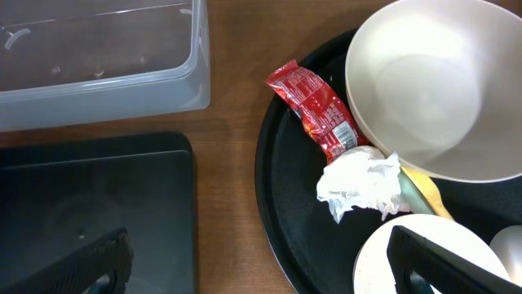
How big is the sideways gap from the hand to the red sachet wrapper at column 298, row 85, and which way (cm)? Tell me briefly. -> That's 3.8 centimetres to the right.
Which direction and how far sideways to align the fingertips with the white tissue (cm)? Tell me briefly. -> My estimate is 9.0 centimetres to the right.
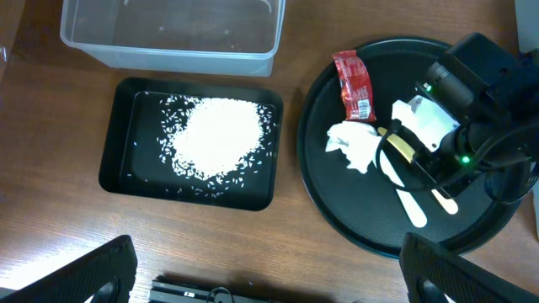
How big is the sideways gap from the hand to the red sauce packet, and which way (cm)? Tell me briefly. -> That's 13.6 centimetres to the right.
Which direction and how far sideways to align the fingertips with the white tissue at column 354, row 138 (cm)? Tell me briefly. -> My estimate is 12.9 centimetres to the right.
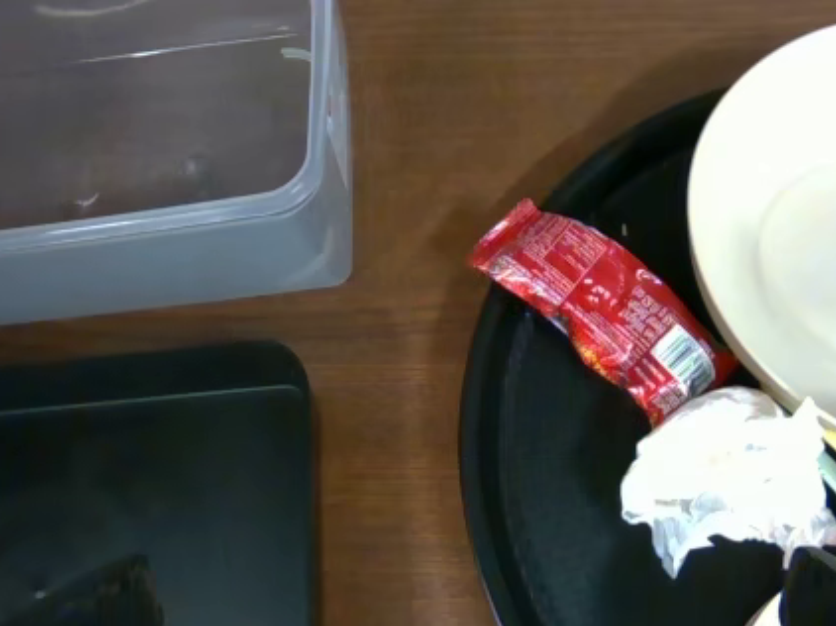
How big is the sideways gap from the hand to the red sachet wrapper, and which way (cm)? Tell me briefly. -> That's 7.1 centimetres to the right.
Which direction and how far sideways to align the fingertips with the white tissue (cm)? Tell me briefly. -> My estimate is 9.6 centimetres to the right.
